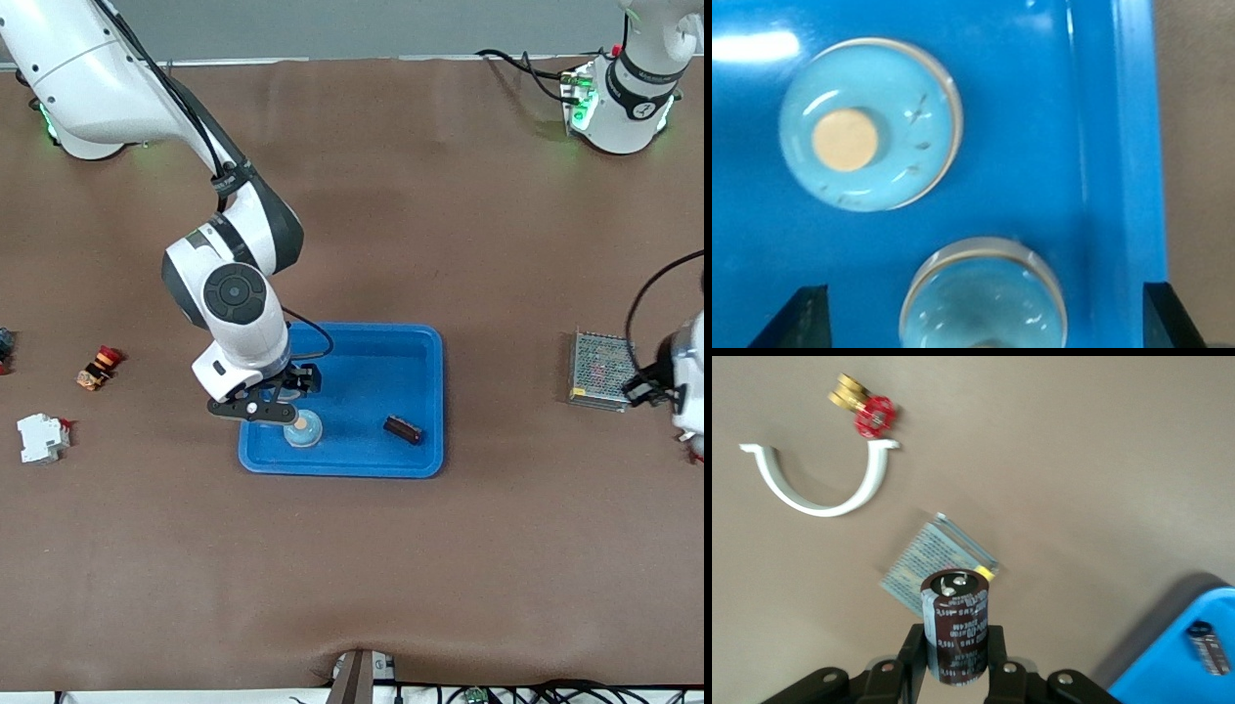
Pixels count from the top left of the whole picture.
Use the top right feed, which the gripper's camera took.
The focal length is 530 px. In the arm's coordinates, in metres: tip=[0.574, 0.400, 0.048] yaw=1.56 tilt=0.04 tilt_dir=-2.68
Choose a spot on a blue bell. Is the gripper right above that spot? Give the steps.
Blue bell: pixel (982, 329)
Spot straight below the gripper: (992, 252)
Error right in the image: about -0.002 m
Error up in the image: about -0.020 m
Image right, in the arm's axes = (cos(yaw), sin(yaw)) = (cos(1.56), sin(1.56)) = (0.011, 1.000)
Image up, in the arm's axes = (-sin(yaw), cos(yaw)) = (-1.000, 0.011)
Move = error right * image right + error up * image up = -0.002 * (0.011, 1.000) + (-0.020) * (-1.000, 0.011) = (0.020, -0.002) m
Goal = tip + move = (0.574, 0.400) + (0.020, -0.002) = (0.594, 0.398) m
Distance to move = sqrt(0.020^2 + (-0.002)^2) = 0.02010 m
Lined up (within 0.02 m)? 0.02010 >= 0.02, so no
